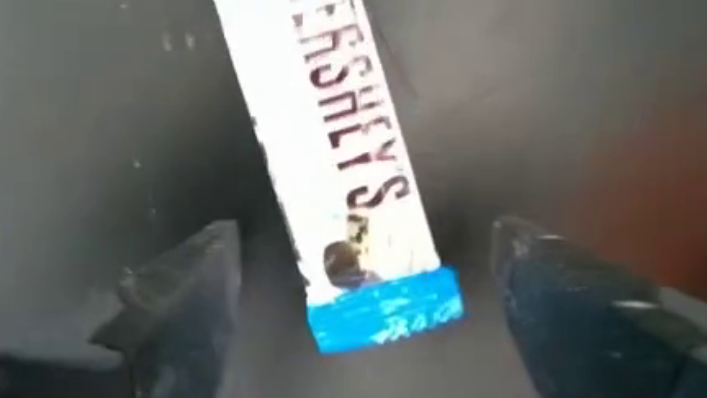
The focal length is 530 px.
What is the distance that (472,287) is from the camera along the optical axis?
12.8 centimetres

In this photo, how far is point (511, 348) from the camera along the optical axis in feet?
0.430

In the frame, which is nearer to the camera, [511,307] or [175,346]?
[175,346]

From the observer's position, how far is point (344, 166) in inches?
4.38

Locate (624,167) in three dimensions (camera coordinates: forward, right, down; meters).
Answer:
(0.128, 0.062, -0.007)

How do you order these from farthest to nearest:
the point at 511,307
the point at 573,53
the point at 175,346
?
1. the point at 573,53
2. the point at 511,307
3. the point at 175,346

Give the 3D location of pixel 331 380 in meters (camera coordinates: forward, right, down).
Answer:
(0.127, -0.005, 0.042)

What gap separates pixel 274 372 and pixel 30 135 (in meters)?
0.076

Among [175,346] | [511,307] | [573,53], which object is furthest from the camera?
[573,53]

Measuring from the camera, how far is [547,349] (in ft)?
0.295

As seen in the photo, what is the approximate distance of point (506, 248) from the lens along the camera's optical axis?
0.102 metres

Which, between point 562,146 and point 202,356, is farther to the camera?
point 562,146

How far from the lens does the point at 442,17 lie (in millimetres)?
118

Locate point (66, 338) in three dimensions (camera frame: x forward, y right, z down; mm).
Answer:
(61, -34, 16)

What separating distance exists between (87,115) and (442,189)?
0.264 feet

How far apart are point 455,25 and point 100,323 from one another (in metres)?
0.093

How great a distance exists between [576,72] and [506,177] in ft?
0.094

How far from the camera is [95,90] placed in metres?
0.111

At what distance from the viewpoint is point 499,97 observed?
122 millimetres

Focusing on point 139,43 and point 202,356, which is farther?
point 139,43

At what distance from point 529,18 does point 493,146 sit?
3.0cm

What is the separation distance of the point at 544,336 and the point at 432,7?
0.233ft

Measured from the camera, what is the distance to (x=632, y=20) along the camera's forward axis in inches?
4.84
